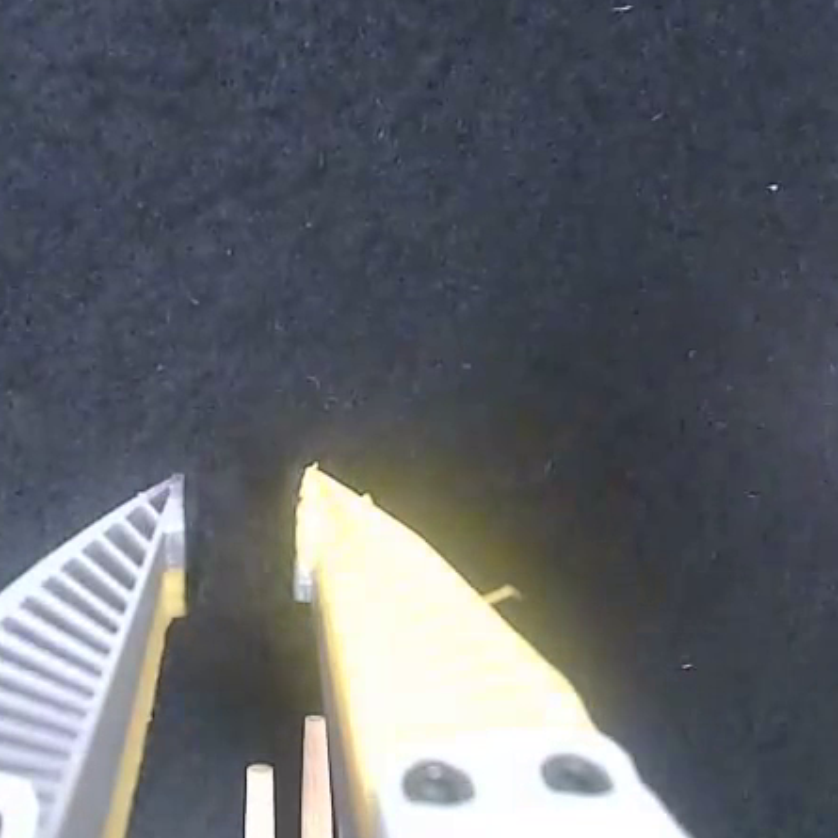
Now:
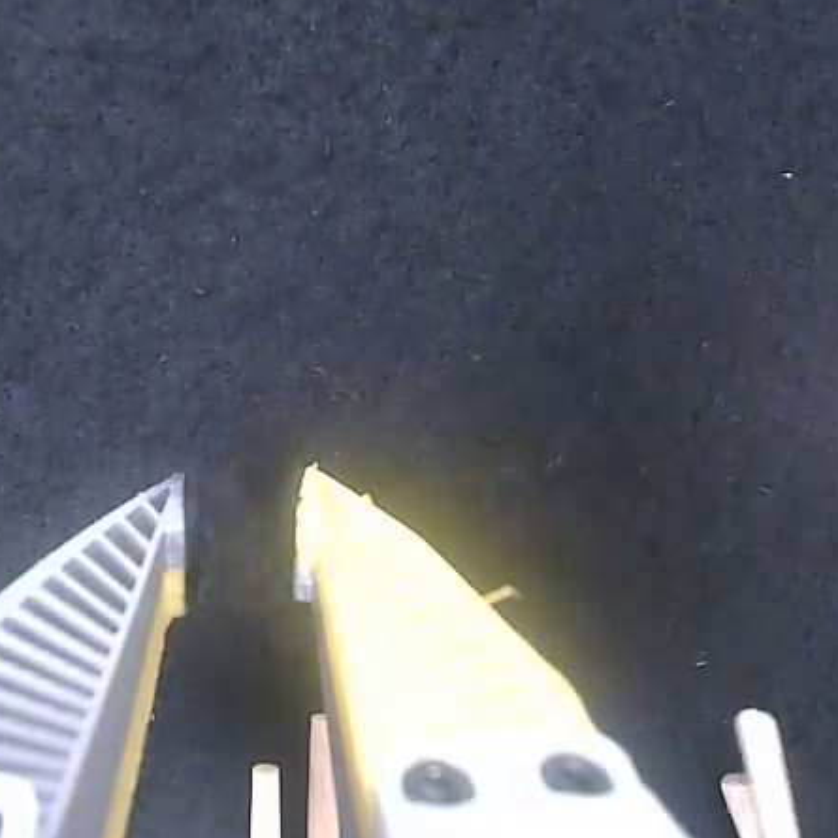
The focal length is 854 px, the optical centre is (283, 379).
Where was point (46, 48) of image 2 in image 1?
[46, 65]
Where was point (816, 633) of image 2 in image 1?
[801, 636]
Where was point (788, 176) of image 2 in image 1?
[773, 187]
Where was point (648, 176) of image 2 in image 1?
[636, 188]
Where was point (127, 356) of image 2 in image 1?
[125, 366]
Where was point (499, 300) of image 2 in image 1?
[490, 310]
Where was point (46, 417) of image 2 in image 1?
[46, 425]
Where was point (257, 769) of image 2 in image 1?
[251, 769]
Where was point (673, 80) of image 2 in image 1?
[660, 94]
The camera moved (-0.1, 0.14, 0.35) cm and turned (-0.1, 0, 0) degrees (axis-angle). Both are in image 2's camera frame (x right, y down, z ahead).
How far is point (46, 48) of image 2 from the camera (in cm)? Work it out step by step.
Same point in image 1: (46, 65)
Lens distortion: small
Corrected for the turn = (46, 65) rotated by (0.1, 0, 0) degrees = (46, 63)
Shift in y = 63 - 48 = 15 px
Pixels from centre = 63 - 379 = -316 px
Depth = (focal length * move down - pixels from centre * move ahead) / shift = (854 * 0.14 - (-316) * 0.35) / 15 = (119.56 - (-110.6)) / 15 = 230.16 / 15 = 15.3 cm
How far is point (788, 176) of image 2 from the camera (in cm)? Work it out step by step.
Same point in image 1: (773, 187)
Lens distortion: small
Corrected for the turn = (773, 187) rotated by (0.1, 0, 0) degrees = (773, 185)
Shift in x = 773 - 788 = -15 px
Pixels from centre = 773 - 283 = 490 px
Depth = (focal length * move right - pixels from centre * move ahead) / shift = (854 * (-0.1) - 490 * 0.35) / (-15) = (-85.4 - 171.5) / (-15) = -256.9 / (-15) = 17.1 cm
